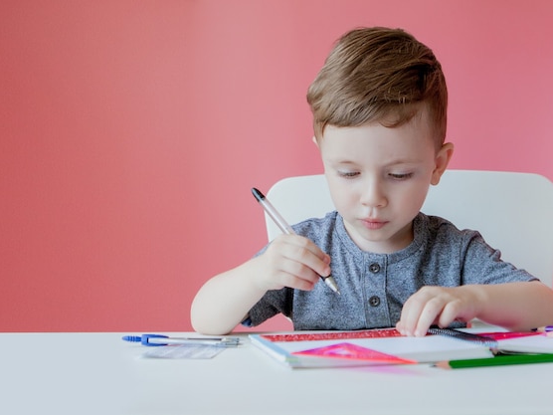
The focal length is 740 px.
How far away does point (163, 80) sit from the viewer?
1959 millimetres

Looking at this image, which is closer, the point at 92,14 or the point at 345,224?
the point at 345,224

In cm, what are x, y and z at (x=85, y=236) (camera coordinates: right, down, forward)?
(-50, 8, 195)

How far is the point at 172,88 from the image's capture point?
1959mm

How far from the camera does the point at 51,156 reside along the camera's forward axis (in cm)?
195

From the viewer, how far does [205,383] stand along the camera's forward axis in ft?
1.80

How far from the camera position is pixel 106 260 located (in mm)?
1959

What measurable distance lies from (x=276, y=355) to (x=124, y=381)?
0.14m

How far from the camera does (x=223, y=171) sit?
76.3 inches

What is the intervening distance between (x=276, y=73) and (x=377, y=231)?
0.94m

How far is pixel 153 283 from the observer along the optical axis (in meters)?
1.96

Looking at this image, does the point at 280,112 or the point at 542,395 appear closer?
the point at 542,395

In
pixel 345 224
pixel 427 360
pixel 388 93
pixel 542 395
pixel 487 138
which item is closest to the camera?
pixel 542 395

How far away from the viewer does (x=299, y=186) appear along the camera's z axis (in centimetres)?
133

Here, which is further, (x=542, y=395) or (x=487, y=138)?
(x=487, y=138)

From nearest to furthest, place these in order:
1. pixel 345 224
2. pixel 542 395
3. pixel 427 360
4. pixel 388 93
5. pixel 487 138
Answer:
pixel 542 395 < pixel 427 360 < pixel 388 93 < pixel 345 224 < pixel 487 138

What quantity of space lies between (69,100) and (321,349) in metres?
1.49

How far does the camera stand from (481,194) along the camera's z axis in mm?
1311

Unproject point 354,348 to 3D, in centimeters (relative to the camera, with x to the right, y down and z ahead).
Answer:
(7, 12, 65)

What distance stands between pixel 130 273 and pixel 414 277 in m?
1.02

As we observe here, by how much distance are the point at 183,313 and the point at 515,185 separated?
98cm

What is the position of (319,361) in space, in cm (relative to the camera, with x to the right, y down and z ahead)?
(3, 12, 60)

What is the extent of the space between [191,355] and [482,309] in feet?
1.21
